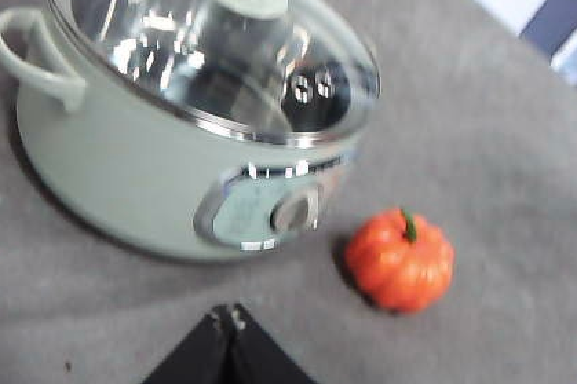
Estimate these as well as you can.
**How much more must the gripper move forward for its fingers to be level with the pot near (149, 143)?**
23.2 centimeters

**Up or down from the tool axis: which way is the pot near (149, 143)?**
down

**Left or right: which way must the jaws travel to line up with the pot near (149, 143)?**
left

